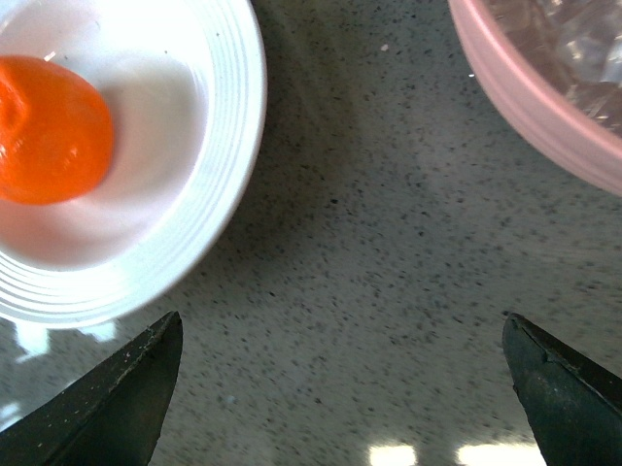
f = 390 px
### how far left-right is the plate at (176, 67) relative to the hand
left by 8.3 centimetres

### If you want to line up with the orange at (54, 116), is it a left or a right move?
left

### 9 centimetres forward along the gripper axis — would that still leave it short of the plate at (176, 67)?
yes

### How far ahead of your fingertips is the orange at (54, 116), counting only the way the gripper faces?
10.7 centimetres

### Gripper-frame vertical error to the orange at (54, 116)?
up by 2.9 centimetres

